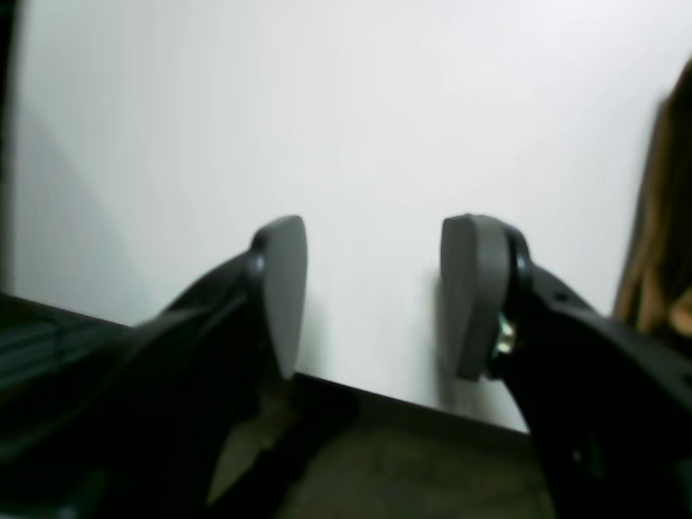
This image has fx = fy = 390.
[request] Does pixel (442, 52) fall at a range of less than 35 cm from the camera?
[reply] yes
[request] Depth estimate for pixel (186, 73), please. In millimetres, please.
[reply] The camera is 185 mm from pixel (186, 73).
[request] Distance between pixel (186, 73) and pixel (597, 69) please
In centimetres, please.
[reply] It's about 16.8 cm.
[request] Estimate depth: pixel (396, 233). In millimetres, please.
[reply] 153 mm from the camera.
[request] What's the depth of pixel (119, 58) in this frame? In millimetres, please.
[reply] It's about 198 mm away.
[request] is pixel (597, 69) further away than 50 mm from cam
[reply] yes
